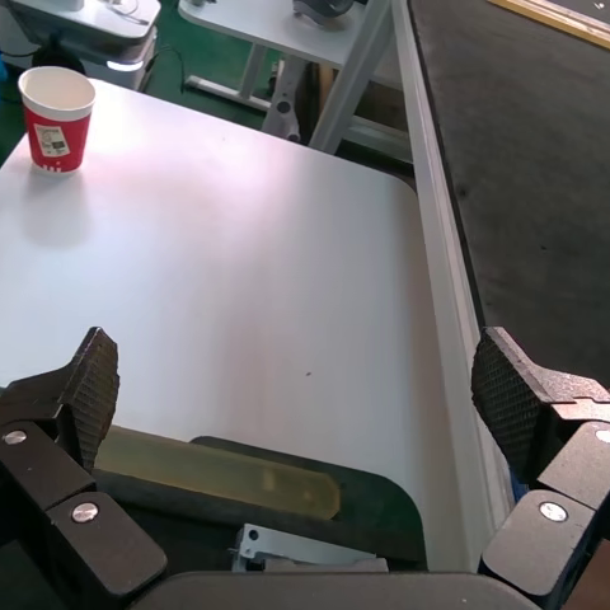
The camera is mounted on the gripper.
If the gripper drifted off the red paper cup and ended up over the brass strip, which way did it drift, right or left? Right.
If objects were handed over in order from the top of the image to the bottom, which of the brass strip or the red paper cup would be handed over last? The brass strip.
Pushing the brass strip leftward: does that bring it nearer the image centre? No.
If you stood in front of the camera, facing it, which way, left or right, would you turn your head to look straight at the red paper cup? Right.
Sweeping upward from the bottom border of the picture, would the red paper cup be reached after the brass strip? Yes.
